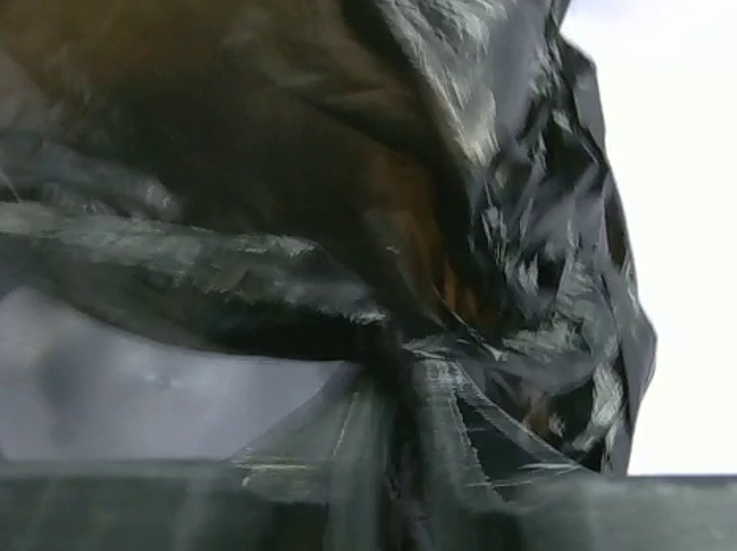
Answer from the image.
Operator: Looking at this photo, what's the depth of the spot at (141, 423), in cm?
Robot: I'd say 43 cm.
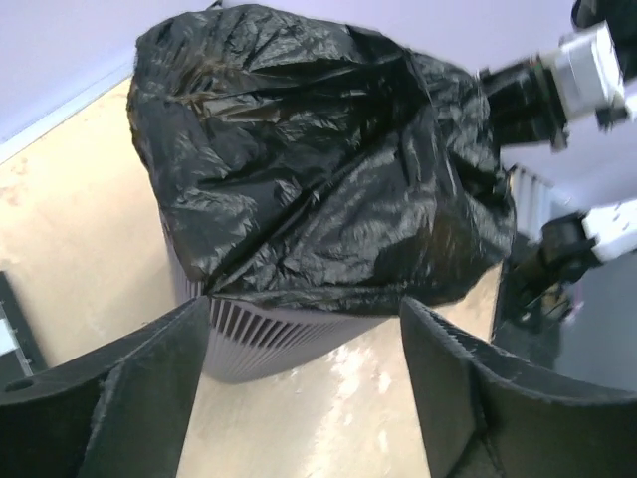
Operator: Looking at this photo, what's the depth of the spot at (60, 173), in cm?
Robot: I'd say 50 cm.
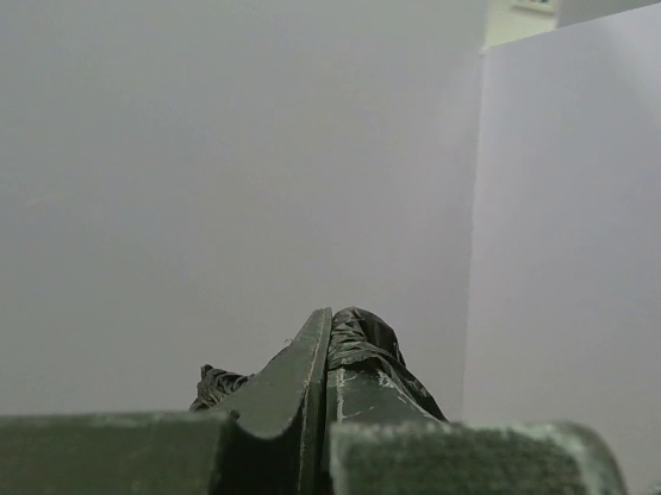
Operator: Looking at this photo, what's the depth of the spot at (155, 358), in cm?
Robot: I'd say 52 cm.
